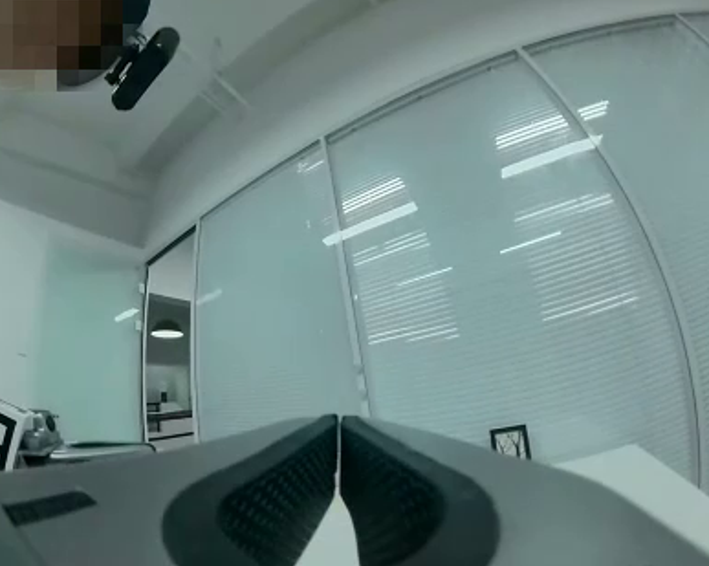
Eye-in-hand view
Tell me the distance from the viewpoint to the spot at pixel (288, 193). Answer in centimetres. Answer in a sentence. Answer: The camera sees the spot at pixel (288, 193) at a depth of 143 centimetres.
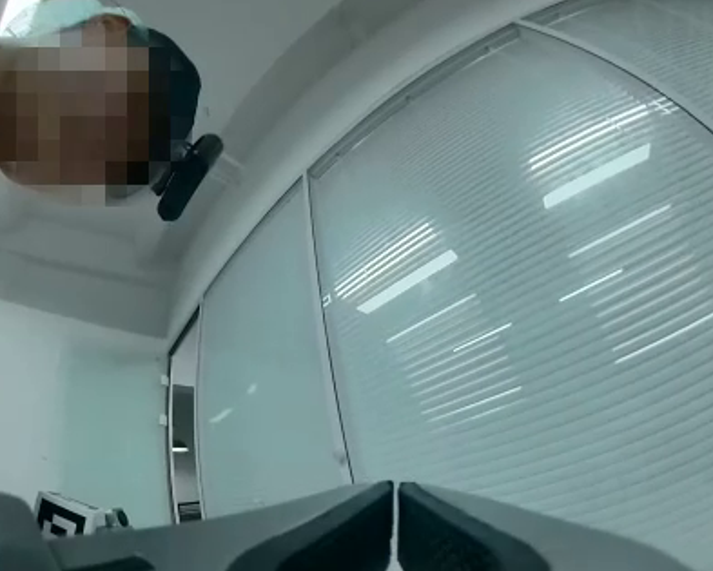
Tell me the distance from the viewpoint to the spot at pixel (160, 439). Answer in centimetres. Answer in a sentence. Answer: The camera sees the spot at pixel (160, 439) at a depth of 171 centimetres.
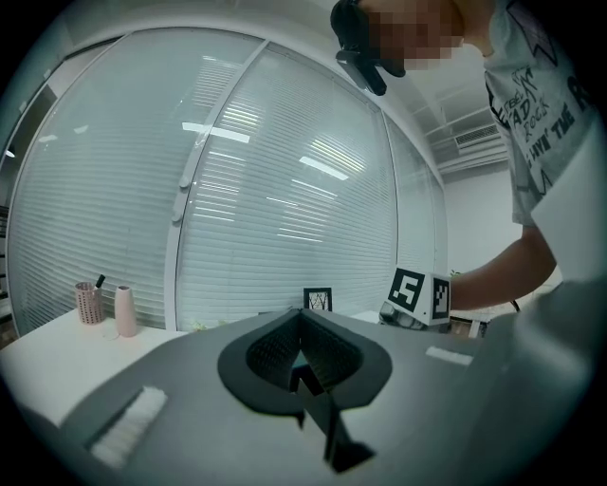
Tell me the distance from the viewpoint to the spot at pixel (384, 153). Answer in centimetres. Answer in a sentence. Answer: The camera sees the spot at pixel (384, 153) at a depth of 86 centimetres.
